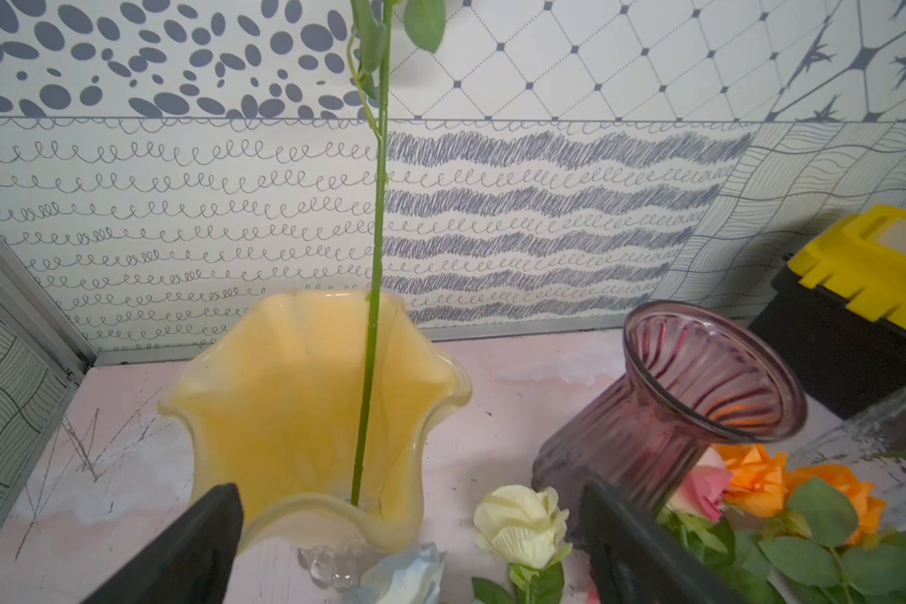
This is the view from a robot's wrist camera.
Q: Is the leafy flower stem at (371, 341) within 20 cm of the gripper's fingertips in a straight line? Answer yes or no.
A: yes
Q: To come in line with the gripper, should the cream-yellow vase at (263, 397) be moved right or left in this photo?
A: right
